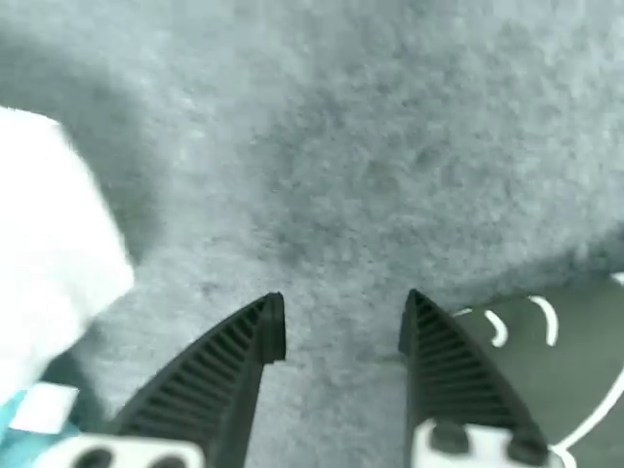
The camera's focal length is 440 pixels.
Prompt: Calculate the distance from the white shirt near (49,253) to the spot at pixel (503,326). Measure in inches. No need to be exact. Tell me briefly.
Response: Best guess: 5 in.

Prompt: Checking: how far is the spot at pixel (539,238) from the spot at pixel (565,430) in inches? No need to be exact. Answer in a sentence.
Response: I get 2 in.

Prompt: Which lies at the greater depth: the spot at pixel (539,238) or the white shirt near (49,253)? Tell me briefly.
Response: Farther: the spot at pixel (539,238)

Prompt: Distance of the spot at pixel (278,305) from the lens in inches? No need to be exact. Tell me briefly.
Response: 5 in or so.

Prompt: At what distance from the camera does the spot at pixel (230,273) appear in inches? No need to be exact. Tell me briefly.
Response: 6 in, roughly.

